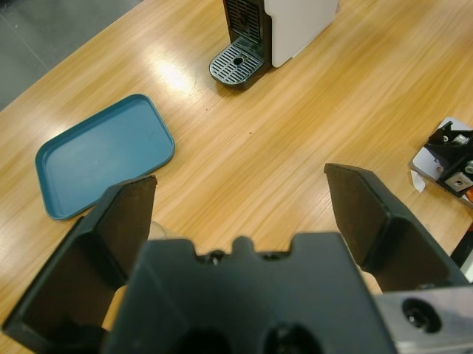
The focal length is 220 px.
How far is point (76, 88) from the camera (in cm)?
46.1
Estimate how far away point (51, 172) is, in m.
0.400
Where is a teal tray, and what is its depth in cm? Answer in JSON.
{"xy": [103, 153], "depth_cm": 39.7}
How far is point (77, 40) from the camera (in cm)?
178.7
